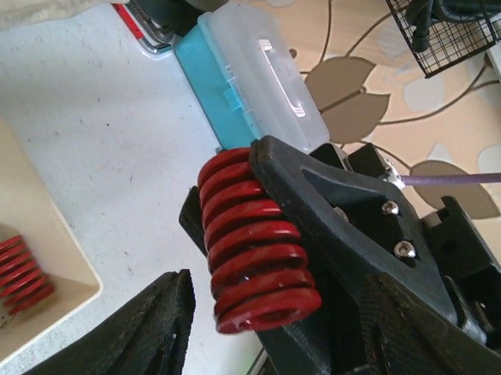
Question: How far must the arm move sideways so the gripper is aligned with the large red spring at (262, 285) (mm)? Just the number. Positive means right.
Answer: -5

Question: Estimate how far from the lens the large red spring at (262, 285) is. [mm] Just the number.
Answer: 88

